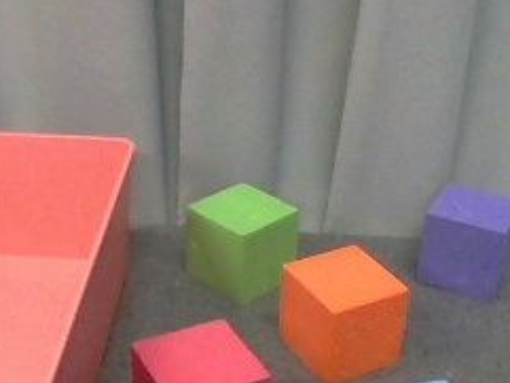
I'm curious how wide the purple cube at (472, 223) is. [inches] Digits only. 2.6
